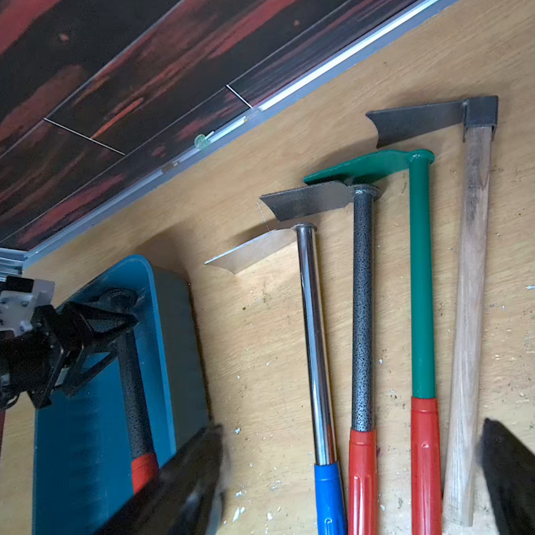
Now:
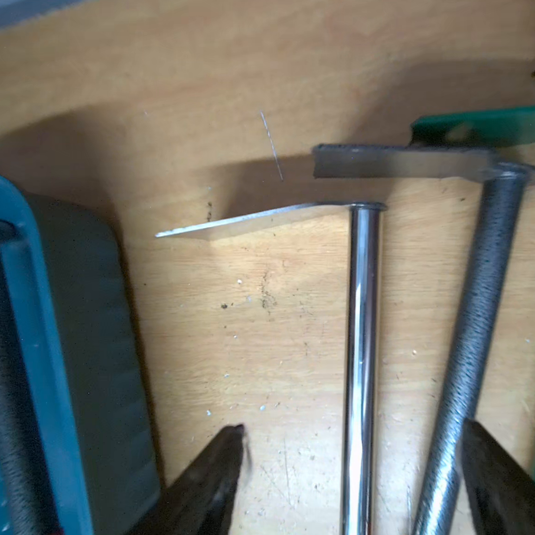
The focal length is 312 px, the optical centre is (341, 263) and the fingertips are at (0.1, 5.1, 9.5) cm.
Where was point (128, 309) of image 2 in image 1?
[194, 325]
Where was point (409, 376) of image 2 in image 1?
[344, 318]
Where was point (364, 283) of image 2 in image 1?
[305, 264]
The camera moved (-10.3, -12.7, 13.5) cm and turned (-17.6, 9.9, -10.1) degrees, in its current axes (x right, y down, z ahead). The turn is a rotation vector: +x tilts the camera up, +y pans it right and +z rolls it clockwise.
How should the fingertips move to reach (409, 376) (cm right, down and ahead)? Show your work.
Match in image 1: (344, 318)
Lens distortion: small
With the camera's turn undone = (344, 318) rotated by (17.6, -9.9, 10.1) degrees = (288, 217)
Disparity in y = 217 - 376 = -159 px
Pixels from centre = 217 - 263 = -46 px
Depth = (focal length * move down - pixels from centre * move ahead) / disparity = (312 * (-12.7) - (-46) * 13.5) / (-159) = (-3962.4 - (-621)) / (-159) = -3341.4 / (-159) = 21.0 cm
Right of the camera ~ 4.5 cm
Down from the camera ~ 7.1 cm
From the fingertips = (right, down, depth) - fingertips = (4.5, 7.1, 21.0) - (0.1, 5.1, 9.5) = (4.4, 2.0, 11.5) cm
If I closed now, would that point be between the fingertips? no
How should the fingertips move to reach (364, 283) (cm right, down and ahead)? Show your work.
Match in image 1: (305, 264)
Lens distortion: small
With the camera's turn undone = (305, 264) rotated by (17.6, -9.9, 10.1) degrees = (255, 151)
Disparity in y = 151 - 283 = -132 px
Pixels from centre = 151 - 263 = -112 px
Depth = (focal length * move down - pixels from centre * move ahead) / disparity = (312 * (-12.7) - (-112) * 13.5) / (-132) = (-3962.4 - (-1512)) / (-132) = -2450.4 / (-132) = 18.6 cm
Right of the camera = (x - centre x) * depth / focal length = (364 - 341) * 18.6 / 312 = 1.4 cm
Down from the camera = (y - centre y) * depth / focal length = (283 - 263) * 18.6 / 312 = 1.2 cm
From the fingertips = (right, down, depth) - fingertips = (1.4, 1.2, 18.6) - (0.1, 5.1, 9.5) = (1.3, -3.9, 9.1) cm
If I closed now, would that point be between the fingertips? no
